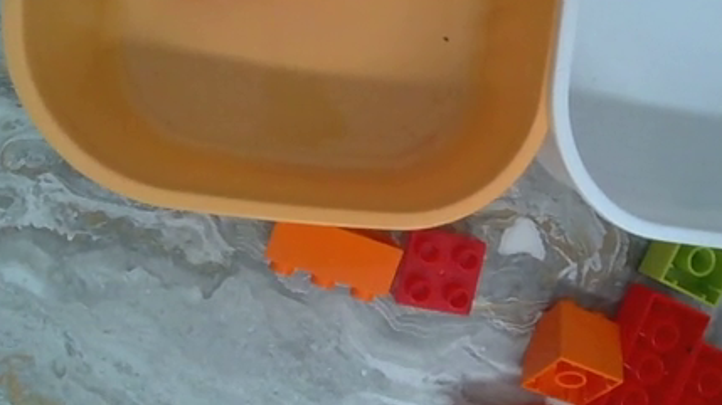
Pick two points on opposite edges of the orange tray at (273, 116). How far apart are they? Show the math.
True size ≈ 16.2 cm
Opposite edges: (4, 21), (556, 21)
Apparent size = 556 - 4 = 552 px
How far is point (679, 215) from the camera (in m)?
0.257
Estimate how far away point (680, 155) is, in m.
0.295
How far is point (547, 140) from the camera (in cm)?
22.9
